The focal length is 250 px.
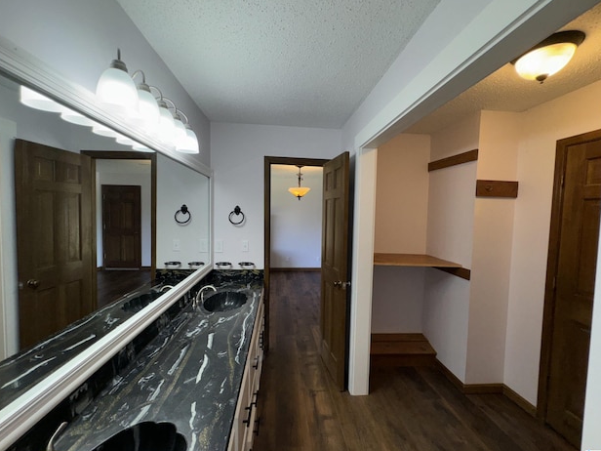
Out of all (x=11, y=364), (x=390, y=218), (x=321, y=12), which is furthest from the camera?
(x=390, y=218)

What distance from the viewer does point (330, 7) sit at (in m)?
1.08

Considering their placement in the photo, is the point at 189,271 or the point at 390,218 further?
the point at 390,218

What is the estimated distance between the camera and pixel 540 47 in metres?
1.24

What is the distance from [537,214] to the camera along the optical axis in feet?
6.58

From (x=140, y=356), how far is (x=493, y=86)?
107 inches

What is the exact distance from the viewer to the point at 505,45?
76cm

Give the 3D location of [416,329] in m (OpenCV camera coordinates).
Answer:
(1.34, 1.21, 2.90)

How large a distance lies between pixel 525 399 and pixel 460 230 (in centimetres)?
145

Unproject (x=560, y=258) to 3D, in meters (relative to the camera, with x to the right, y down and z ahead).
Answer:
(1.89, 0.24, 1.83)

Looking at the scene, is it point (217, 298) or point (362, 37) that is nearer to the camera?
point (362, 37)

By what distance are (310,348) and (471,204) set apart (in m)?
2.22

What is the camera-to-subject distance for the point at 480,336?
221 cm

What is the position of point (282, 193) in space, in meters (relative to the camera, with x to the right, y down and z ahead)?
(-0.46, -0.80, 6.28)

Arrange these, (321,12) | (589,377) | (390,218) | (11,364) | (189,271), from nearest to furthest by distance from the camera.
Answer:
(589,377)
(11,364)
(321,12)
(189,271)
(390,218)

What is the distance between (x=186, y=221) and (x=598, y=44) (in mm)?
2782

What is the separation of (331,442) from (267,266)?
1.50 metres

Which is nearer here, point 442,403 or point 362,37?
point 362,37

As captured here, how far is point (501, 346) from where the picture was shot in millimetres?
2240

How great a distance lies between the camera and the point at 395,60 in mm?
1445

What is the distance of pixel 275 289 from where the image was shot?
499 cm

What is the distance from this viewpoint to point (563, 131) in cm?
183

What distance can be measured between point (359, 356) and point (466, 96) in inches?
88.6
